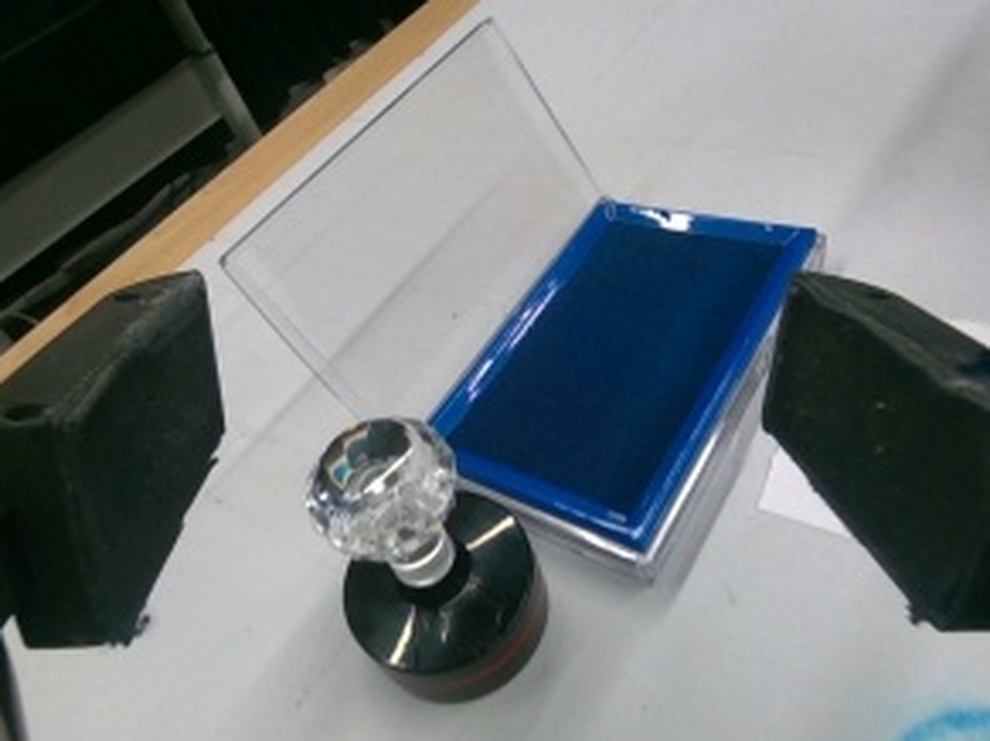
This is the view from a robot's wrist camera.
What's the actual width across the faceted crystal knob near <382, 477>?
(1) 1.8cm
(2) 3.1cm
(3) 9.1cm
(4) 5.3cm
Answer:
(2) 3.1cm
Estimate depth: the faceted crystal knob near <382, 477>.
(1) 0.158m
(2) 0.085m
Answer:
(1) 0.158m
